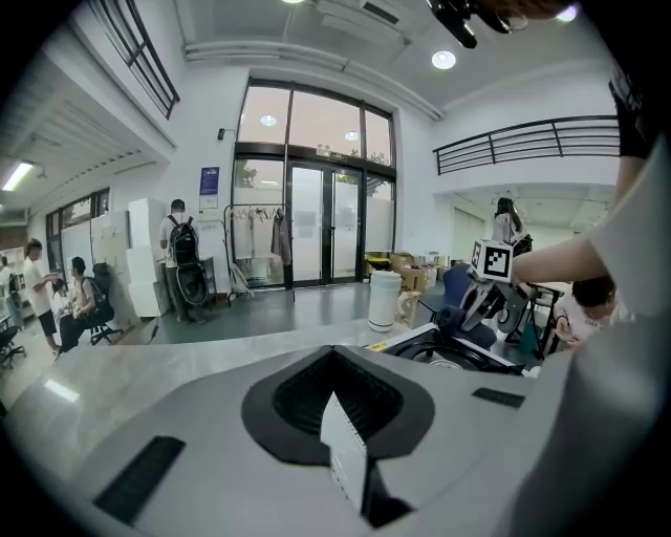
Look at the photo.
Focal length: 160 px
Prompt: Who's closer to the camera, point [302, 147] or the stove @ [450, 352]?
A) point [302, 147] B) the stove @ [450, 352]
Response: B) the stove @ [450, 352]

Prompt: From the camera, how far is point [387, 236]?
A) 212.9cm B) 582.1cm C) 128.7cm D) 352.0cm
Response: D) 352.0cm

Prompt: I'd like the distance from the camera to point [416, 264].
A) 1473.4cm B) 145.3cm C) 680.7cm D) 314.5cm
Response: D) 314.5cm

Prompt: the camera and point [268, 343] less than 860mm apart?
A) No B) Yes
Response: B) Yes

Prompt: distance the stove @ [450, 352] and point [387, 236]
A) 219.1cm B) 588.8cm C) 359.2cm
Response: C) 359.2cm

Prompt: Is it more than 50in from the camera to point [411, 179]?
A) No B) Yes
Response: B) Yes

